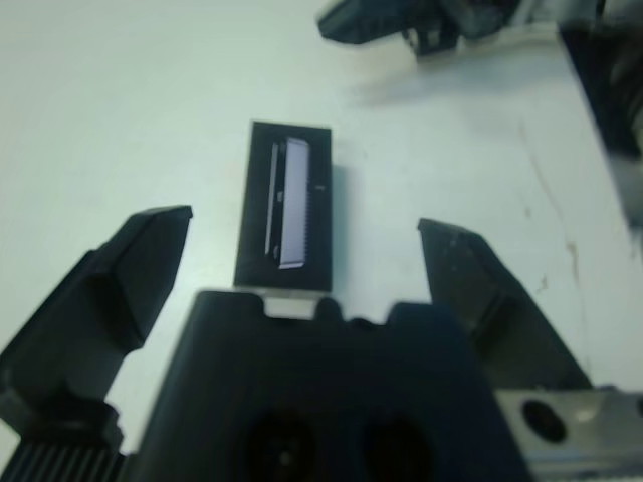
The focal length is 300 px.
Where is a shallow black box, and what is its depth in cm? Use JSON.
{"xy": [284, 255], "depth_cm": 18.9}
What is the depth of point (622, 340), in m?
0.171
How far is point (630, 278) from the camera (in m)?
0.184
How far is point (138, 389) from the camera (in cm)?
18.6
